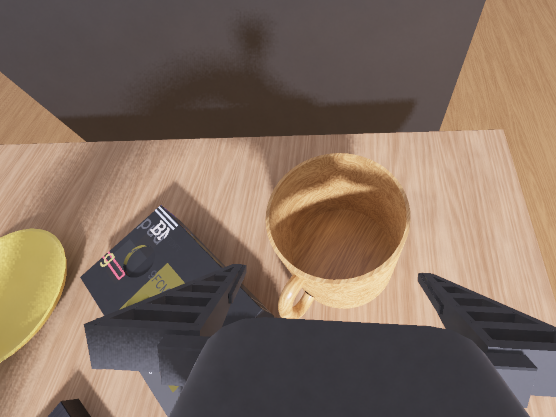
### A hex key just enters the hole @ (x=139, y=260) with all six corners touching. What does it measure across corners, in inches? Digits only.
1.2

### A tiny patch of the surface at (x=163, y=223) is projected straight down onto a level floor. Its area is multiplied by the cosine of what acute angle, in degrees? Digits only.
0

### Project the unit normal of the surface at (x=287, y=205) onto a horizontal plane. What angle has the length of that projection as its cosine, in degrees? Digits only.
0

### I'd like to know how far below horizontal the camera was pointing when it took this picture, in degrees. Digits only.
60

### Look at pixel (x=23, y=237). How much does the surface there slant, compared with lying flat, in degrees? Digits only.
52

